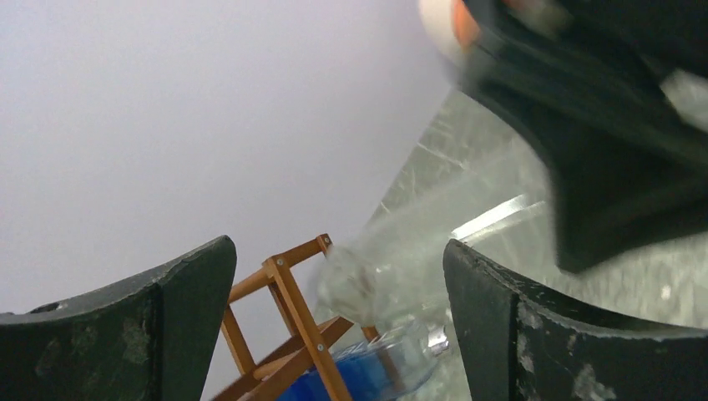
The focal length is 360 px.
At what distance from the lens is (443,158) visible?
0.678 meters

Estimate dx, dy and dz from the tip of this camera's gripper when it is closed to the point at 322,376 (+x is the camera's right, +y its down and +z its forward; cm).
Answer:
(-2.6, 16.7, 23.3)

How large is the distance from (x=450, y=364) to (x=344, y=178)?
38.4 centimetres

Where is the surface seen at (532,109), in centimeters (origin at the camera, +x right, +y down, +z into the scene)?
(4.8, -2.5, 9.6)

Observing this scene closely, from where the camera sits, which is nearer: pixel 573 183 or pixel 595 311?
pixel 595 311

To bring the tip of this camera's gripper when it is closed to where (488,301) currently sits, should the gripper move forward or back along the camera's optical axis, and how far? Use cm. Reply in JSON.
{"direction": "back", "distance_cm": 4.6}

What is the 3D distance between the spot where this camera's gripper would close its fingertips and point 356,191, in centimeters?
57.4

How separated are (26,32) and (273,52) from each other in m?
0.319

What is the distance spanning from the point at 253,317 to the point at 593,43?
2.196 ft

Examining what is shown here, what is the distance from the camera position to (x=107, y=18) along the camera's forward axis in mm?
485

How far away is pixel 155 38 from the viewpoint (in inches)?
20.32

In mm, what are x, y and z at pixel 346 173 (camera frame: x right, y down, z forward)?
(-14, -57, 704)

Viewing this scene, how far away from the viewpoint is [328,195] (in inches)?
27.26

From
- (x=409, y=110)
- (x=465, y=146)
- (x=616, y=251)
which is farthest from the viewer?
(x=409, y=110)

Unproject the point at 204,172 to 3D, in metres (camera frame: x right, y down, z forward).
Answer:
(-0.239, -0.049, 0.579)

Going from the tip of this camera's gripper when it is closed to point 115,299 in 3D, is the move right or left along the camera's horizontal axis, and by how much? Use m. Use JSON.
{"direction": "left", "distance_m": 0.047}

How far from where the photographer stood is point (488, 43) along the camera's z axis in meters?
0.085

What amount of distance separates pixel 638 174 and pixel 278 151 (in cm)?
57.2

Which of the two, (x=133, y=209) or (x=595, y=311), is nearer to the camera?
(x=595, y=311)

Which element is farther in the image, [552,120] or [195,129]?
[195,129]

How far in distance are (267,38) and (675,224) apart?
0.599 metres

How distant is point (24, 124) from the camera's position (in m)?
0.462

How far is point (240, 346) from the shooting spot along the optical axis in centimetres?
45.8

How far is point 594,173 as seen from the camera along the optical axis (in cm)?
11.4

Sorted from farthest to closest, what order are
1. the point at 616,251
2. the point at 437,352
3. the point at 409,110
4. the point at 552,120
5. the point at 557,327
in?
1. the point at 409,110
2. the point at 437,352
3. the point at 616,251
4. the point at 552,120
5. the point at 557,327

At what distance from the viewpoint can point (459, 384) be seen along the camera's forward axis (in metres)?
0.424

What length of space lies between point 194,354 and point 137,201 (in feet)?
1.681
